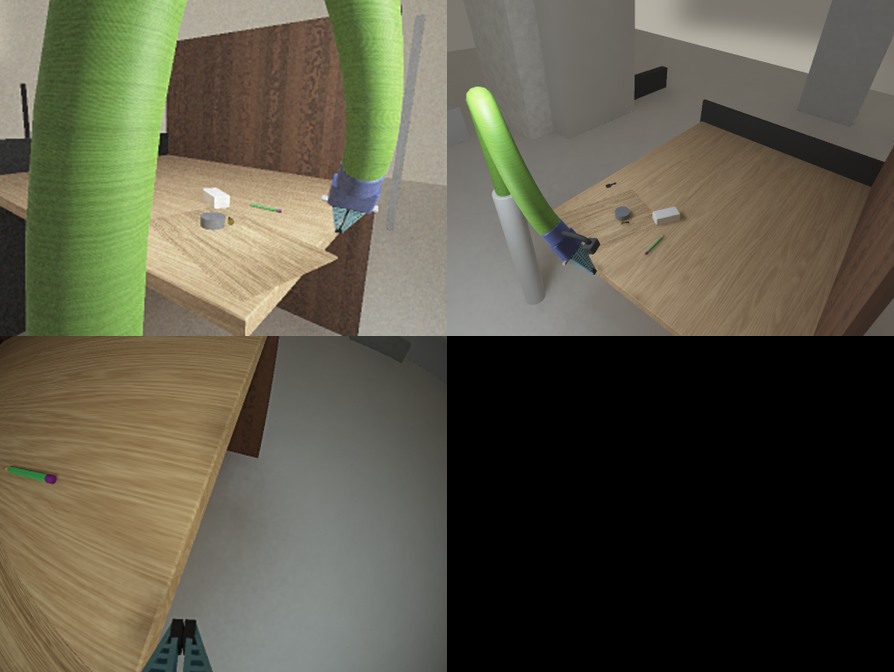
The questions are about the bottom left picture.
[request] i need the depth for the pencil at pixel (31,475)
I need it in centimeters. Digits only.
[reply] 15.9
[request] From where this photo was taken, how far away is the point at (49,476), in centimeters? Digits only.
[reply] 15.7
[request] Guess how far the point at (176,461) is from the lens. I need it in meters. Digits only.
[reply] 0.167
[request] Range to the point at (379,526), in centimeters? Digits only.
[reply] 78.9
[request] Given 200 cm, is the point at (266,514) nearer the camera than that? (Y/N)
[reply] Y.
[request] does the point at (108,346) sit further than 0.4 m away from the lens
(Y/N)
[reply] N.
